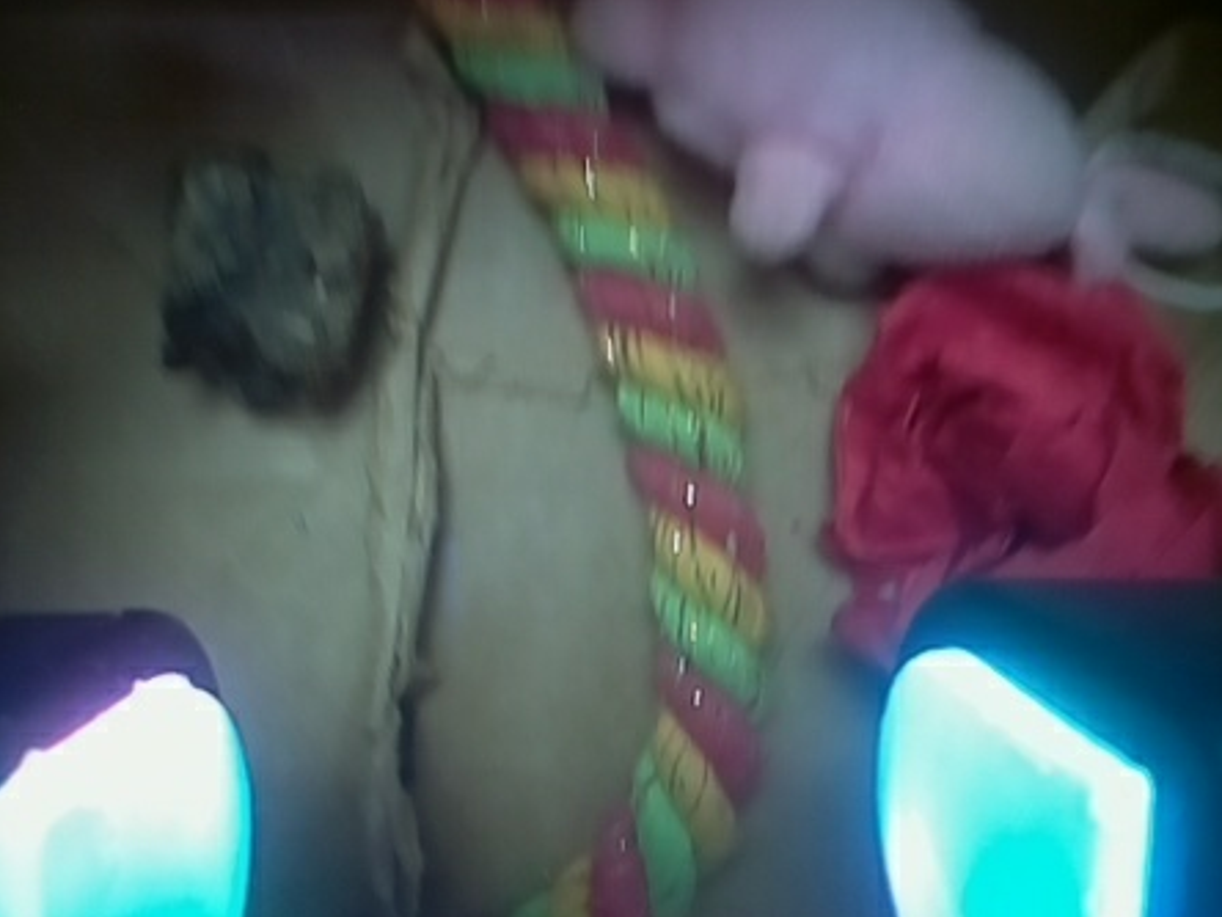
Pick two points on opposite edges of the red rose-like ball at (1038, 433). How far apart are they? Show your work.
Real size ≈ 4.9 cm
Endpoints: (831, 486), (1183, 397)
Apparent size = √((1183 − 831)² + (486 − 397)²) = 363 px
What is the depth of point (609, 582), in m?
0.14
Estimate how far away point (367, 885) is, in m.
0.13
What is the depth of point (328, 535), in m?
0.14
